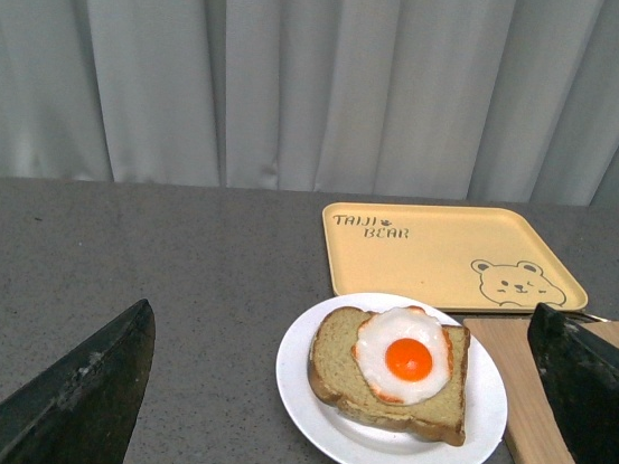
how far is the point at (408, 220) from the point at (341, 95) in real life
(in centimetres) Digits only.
21.2
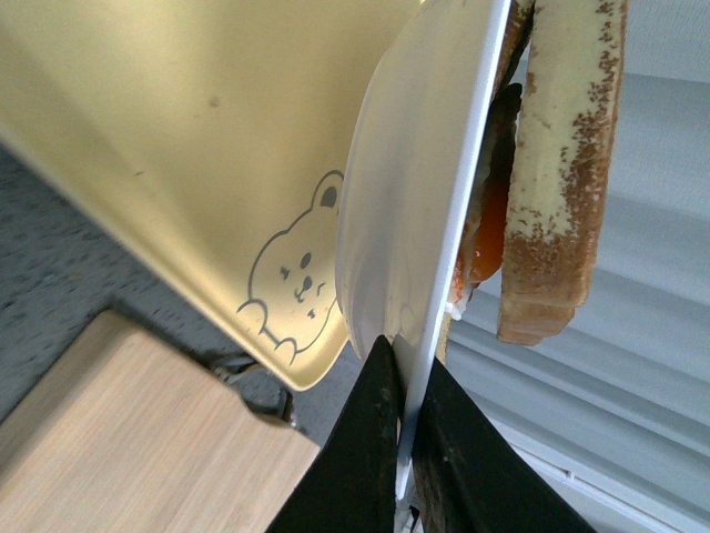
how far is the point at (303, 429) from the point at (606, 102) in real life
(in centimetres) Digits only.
28.5
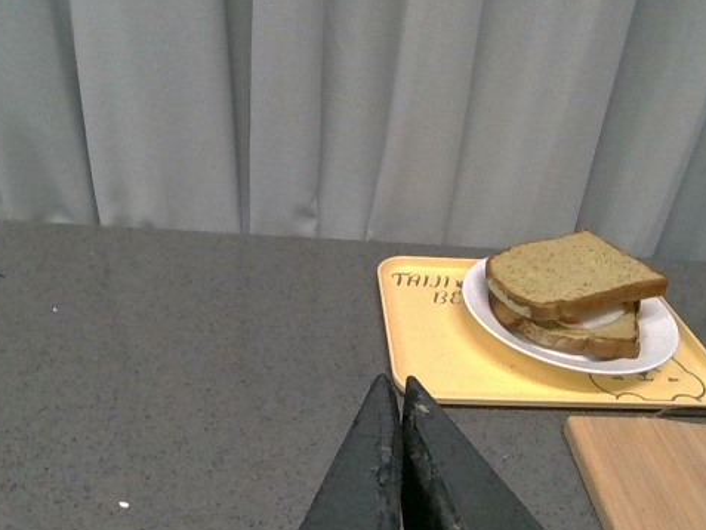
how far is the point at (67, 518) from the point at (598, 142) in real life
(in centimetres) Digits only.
65.5
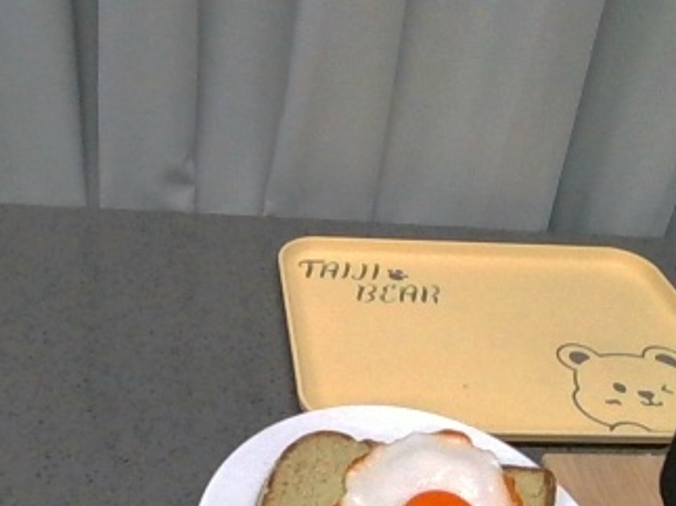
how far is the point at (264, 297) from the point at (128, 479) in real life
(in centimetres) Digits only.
21.6
